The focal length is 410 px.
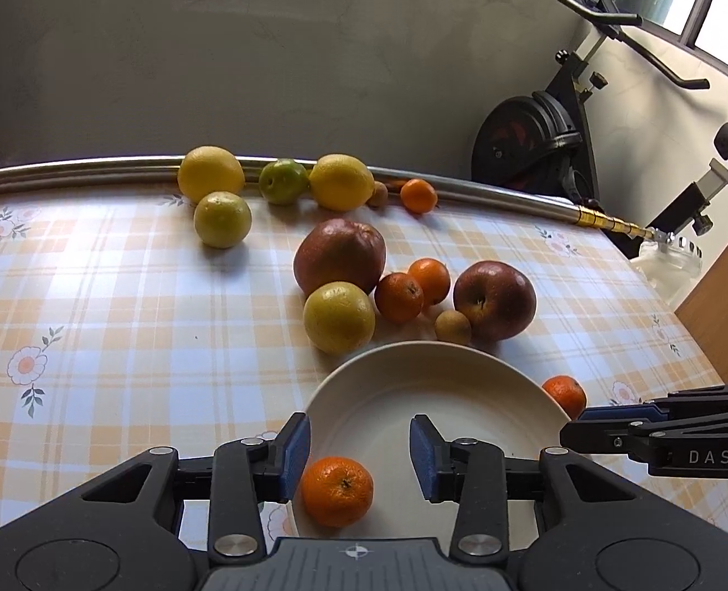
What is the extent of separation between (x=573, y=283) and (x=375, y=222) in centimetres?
24.2

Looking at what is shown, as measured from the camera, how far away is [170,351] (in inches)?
9.67

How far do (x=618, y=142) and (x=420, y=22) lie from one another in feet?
2.590

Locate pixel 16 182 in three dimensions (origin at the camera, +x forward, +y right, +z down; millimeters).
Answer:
(313, -367, -130)

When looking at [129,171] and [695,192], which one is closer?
[129,171]

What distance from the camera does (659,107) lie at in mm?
992

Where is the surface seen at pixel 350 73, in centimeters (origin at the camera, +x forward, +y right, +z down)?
(127.5, -4.5, -76.4)

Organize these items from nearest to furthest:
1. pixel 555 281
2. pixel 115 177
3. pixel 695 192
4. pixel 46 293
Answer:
pixel 46 293 → pixel 115 177 → pixel 555 281 → pixel 695 192

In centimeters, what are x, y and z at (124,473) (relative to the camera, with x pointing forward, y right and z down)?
(8.0, -5.7, 4.1)

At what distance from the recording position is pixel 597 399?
0.314 meters

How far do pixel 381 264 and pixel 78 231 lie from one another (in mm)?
268

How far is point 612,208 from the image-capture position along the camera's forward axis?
3.980ft

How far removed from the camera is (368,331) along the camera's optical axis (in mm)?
264

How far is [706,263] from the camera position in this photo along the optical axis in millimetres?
742

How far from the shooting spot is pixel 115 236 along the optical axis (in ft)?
1.013

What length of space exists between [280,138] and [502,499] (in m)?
1.481

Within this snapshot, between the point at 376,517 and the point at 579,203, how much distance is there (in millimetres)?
873

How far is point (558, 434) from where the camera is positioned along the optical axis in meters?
0.251

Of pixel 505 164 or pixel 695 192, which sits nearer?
pixel 695 192

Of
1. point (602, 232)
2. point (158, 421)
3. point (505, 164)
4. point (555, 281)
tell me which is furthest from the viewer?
point (505, 164)

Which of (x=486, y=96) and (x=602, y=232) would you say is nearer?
(x=602, y=232)

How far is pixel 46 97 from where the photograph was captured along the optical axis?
0.968 m

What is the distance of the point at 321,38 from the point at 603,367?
1275 mm
